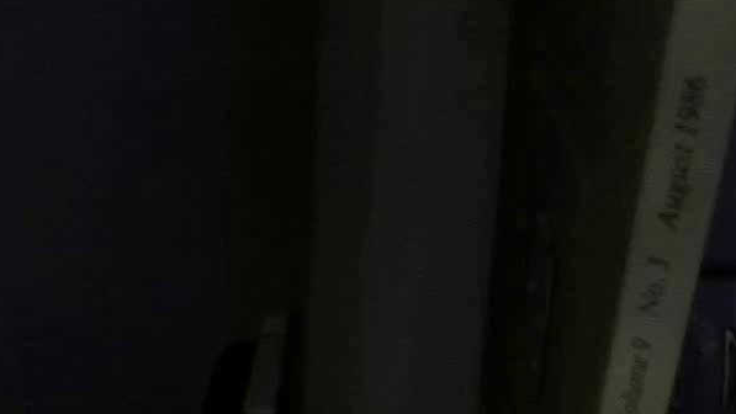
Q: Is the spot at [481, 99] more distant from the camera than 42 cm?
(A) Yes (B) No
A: (B) No
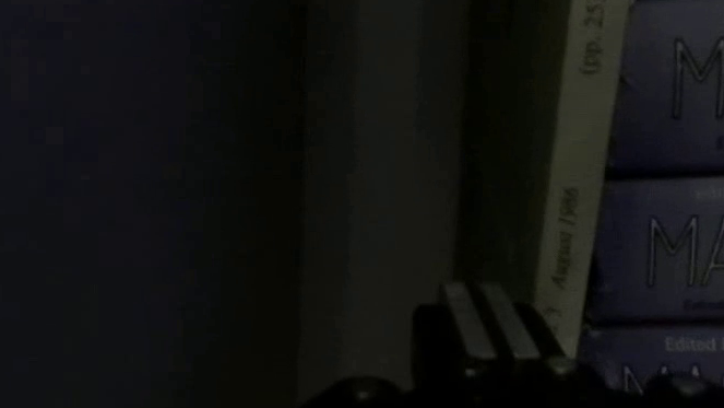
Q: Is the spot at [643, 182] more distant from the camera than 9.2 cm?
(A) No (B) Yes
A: (B) Yes
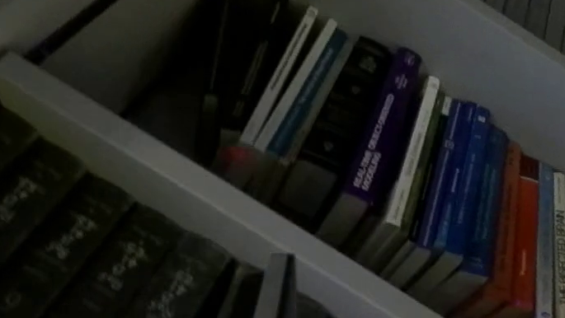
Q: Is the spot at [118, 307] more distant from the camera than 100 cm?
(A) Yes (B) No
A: (B) No
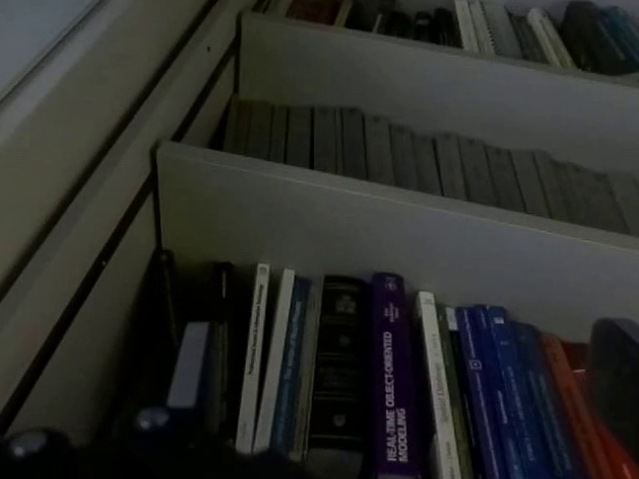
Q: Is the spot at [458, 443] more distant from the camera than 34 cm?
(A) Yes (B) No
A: (A) Yes
